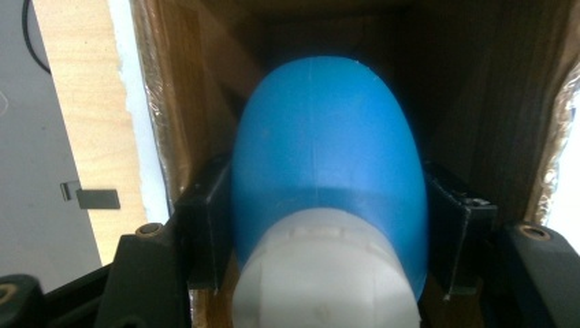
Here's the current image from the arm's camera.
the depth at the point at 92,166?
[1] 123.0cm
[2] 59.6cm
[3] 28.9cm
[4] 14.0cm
[3] 28.9cm
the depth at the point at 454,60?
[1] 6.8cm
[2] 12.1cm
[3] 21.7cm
[2] 12.1cm
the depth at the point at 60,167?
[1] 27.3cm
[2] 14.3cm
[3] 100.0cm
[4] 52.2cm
[3] 100.0cm
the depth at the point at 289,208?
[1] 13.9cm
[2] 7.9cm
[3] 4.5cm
[2] 7.9cm
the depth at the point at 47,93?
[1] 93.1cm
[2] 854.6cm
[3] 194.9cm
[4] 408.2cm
[1] 93.1cm
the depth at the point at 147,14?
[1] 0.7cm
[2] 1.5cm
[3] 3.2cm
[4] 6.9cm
[4] 6.9cm
